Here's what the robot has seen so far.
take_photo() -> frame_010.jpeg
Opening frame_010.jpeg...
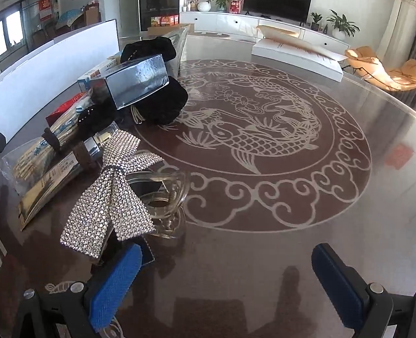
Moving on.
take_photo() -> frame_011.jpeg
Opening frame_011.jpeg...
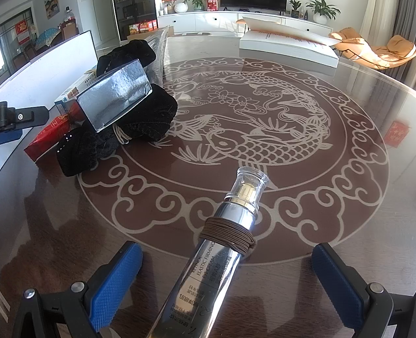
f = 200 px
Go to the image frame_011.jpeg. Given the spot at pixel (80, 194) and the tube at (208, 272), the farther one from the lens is the spot at pixel (80, 194).
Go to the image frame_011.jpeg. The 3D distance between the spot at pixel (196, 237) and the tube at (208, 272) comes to thirty-five millimetres.
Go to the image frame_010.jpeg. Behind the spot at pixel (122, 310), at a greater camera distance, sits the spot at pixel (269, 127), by one hundred fourteen millimetres.
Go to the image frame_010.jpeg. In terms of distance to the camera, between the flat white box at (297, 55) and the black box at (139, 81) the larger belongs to the flat white box.
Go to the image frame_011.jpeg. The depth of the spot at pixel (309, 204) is one hundred twenty-eight millimetres.
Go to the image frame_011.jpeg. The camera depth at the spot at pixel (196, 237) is one hundred nineteen millimetres.
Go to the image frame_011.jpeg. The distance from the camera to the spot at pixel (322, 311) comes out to eighty millimetres.
